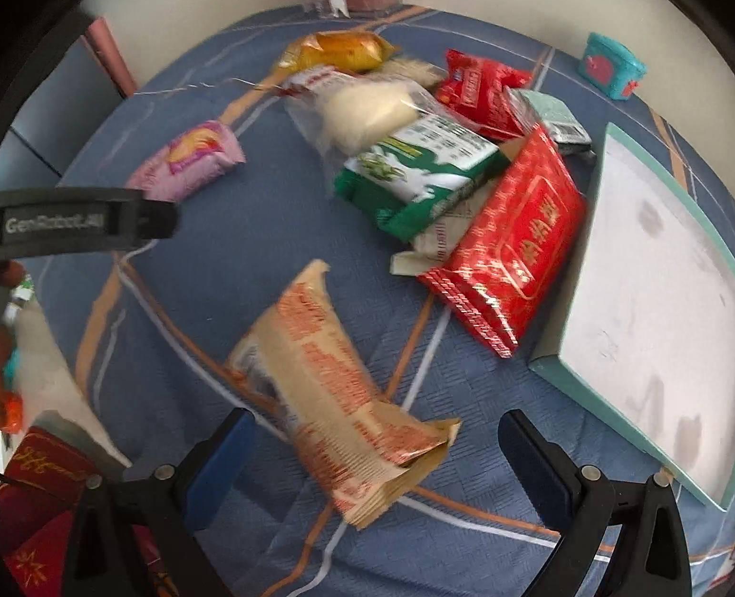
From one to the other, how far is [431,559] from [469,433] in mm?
68

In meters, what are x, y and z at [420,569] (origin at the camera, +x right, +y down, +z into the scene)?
(0.025, 0.128, 0.093)

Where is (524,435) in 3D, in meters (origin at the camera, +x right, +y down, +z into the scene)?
(0.051, 0.043, 0.077)

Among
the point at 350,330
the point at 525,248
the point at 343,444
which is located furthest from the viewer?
the point at 350,330

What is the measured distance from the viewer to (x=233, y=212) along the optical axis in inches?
6.57

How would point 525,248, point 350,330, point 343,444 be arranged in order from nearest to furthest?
point 343,444, point 525,248, point 350,330

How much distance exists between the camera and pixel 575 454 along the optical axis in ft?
0.35

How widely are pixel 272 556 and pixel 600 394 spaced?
0.571ft

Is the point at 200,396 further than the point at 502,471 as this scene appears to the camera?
Yes

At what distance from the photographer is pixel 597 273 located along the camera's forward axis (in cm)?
13.7

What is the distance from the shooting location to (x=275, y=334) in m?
0.10

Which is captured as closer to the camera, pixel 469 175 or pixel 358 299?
pixel 469 175

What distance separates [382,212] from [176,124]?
279mm

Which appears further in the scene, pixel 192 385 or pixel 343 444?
pixel 192 385

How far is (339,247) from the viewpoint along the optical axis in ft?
0.50

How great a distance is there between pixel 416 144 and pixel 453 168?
21mm

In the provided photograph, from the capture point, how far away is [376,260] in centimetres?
14.9

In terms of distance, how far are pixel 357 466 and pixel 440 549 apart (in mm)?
73

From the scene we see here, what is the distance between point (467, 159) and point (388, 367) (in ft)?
0.33

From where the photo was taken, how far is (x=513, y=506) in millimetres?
100

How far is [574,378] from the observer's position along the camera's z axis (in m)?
0.10

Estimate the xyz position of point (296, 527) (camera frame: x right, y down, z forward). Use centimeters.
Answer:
(-3.5, 10.7, 10.4)

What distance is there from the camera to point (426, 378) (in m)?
0.13
